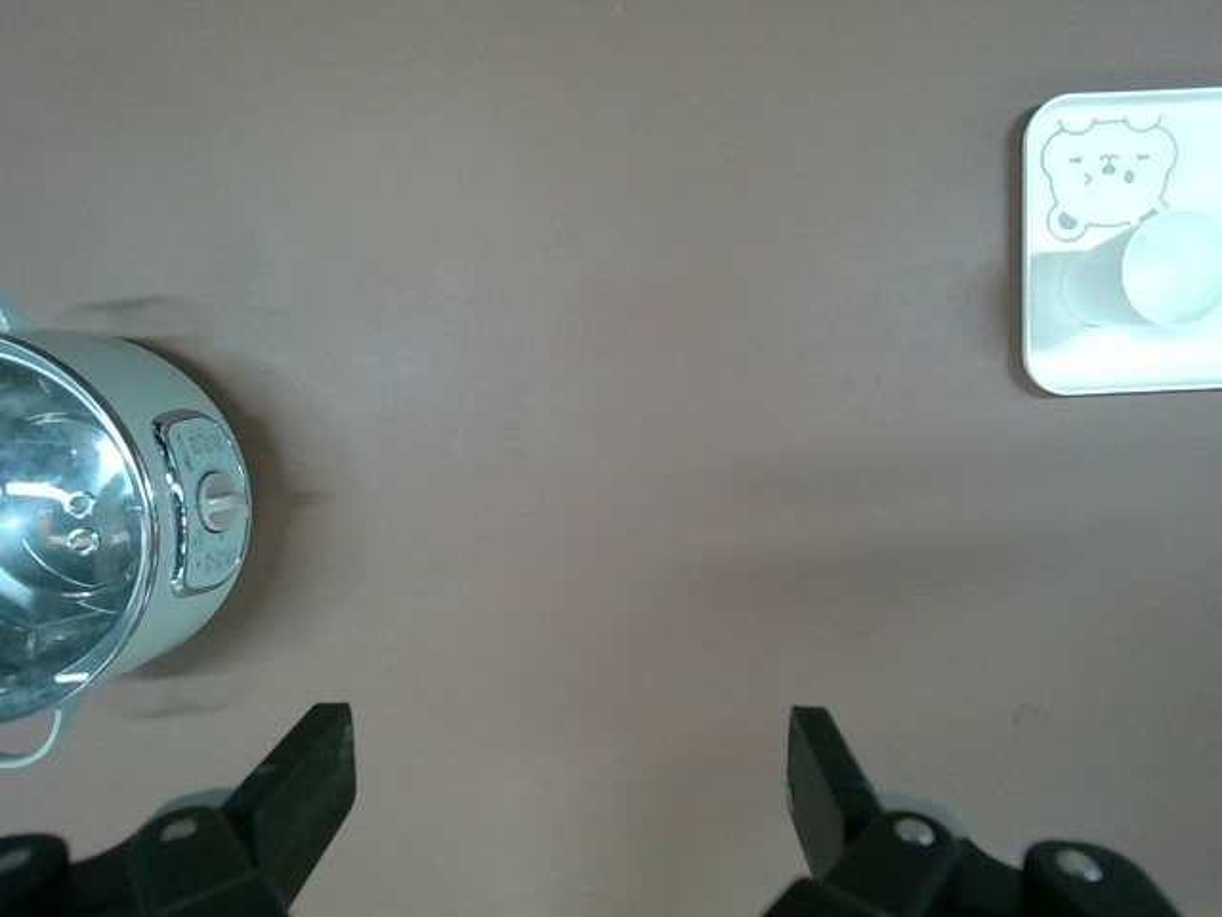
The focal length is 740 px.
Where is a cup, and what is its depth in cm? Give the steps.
Pixel: (1156, 276)
Edges: (1141, 224), (1141, 325)
Size in the image = 325 − 224 = 101 px
Physical size ≈ 6.5 cm
Distance = focal length × physical size ÷ size in the image = 740 × 6.5 ÷ 101 = 47.6 cm
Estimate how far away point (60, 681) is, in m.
0.460
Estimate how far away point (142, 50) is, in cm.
54.3
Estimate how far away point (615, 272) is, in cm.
56.0
